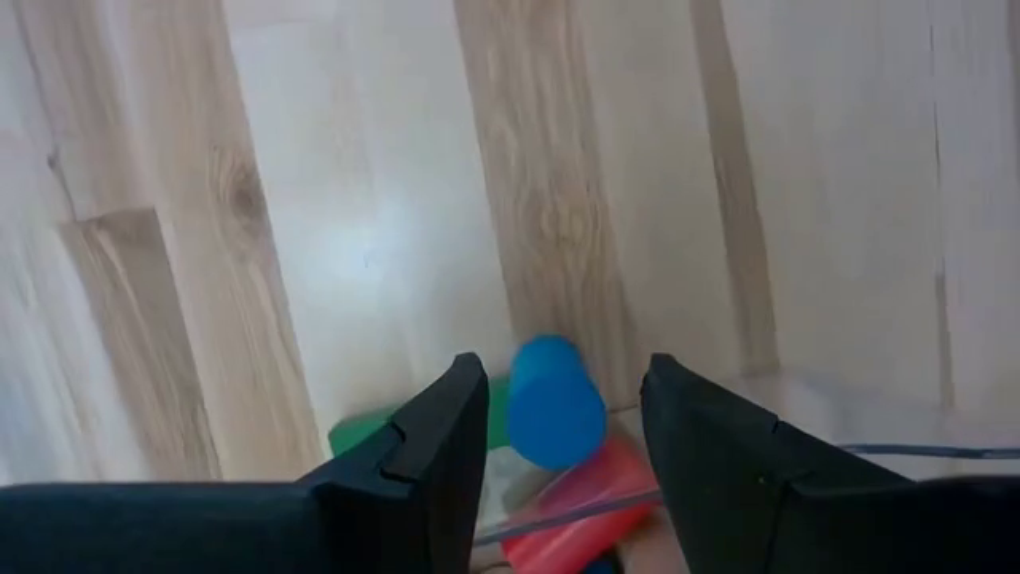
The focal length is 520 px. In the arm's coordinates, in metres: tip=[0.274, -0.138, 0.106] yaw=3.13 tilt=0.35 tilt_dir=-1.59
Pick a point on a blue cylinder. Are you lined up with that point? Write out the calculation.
Blue cylinder: at (555, 397)
Where the gripper would land: (545, 350)
Offset right in the picture: about 0.001 m
Offset up in the picture: about -0.011 m
Picture right, in the arm's axes = (cos(yaw), sin(yaw)) = (cos(3.13), sin(3.13)) = (-1.000, 0.012)
Picture up, in the arm's axes = (-sin(yaw), cos(yaw)) = (-0.012, -1.000)
Move = offset right * picture right + offset up * picture up = 0.001 * (-1.000, 0.012) + (-0.011) * (-0.012, -1.000) = (-0.001, 0.011) m
Target = tip + move = (0.274, -0.138) + (-0.001, 0.011) = (0.273, -0.127) m
Length of the move = sqrt((-0.001)^2 + 0.011^2) = 0.011 m
Lined up (within 0.02 m)? 0.011 < 0.02, so yes
